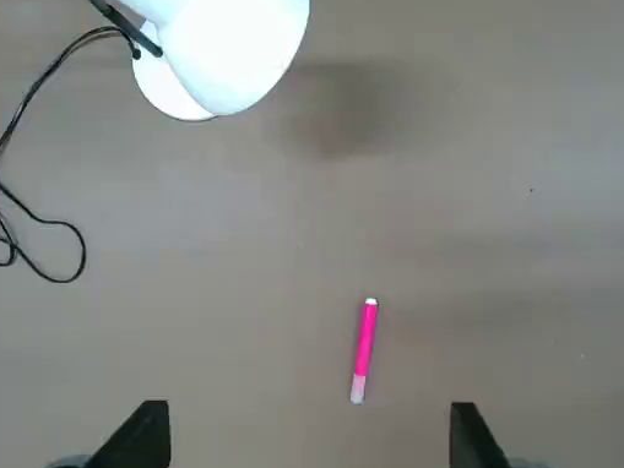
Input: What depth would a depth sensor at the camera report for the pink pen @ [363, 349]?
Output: 58.3 cm
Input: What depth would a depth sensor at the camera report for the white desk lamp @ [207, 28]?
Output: 30.0 cm
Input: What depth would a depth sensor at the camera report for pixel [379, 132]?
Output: 58.6 cm
